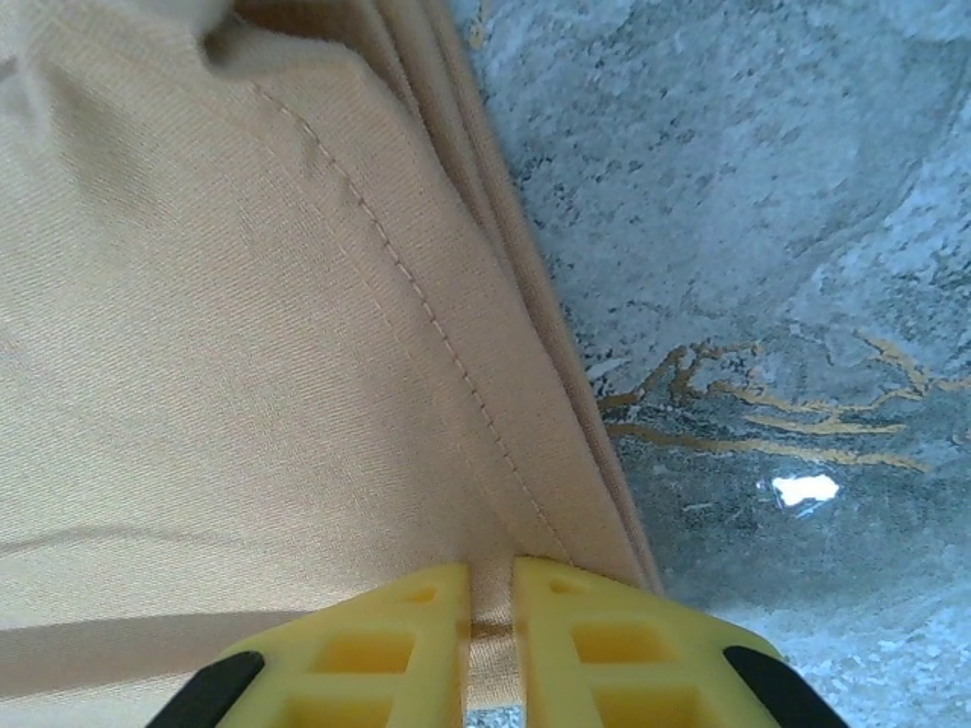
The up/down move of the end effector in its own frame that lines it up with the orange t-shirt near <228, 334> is 0.040 metres up.
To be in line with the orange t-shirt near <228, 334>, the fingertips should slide 0.038 metres left.
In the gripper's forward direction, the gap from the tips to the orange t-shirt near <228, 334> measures 0.008 metres.
